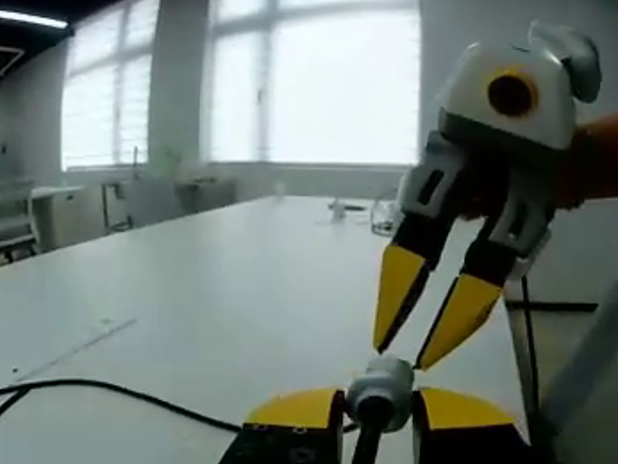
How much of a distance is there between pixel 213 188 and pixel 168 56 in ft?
5.14

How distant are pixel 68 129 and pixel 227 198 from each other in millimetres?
2958

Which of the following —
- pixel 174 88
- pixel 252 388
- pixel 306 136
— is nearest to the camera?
pixel 252 388

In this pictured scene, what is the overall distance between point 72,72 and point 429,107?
4490 mm

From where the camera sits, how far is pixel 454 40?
2.12 meters

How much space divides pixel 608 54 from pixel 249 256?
2467 mm

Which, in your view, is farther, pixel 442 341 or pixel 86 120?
pixel 86 120

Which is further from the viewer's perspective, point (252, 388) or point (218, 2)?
point (218, 2)

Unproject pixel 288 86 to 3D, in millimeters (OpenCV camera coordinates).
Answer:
(-184, -1103, 2740)

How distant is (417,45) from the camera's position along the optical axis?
2287 millimetres

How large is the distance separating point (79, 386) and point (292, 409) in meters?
0.42

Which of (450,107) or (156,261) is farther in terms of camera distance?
(156,261)

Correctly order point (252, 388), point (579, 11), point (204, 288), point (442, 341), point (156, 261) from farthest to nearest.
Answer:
point (579, 11) > point (156, 261) > point (204, 288) > point (252, 388) > point (442, 341)

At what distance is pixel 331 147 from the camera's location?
2.67 metres

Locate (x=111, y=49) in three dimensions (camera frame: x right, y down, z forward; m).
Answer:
(-2.370, -2.027, 3.564)

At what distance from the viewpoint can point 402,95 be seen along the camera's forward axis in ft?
7.85

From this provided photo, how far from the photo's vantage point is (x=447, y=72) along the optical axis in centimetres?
217.8

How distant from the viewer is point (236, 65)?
9.546ft

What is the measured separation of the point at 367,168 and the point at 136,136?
2396 millimetres

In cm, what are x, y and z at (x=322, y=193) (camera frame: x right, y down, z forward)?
(9.4, -27.6, 271.6)

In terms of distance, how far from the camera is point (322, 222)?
143.8cm

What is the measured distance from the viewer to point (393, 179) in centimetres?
247.8

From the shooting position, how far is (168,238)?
115.4 centimetres
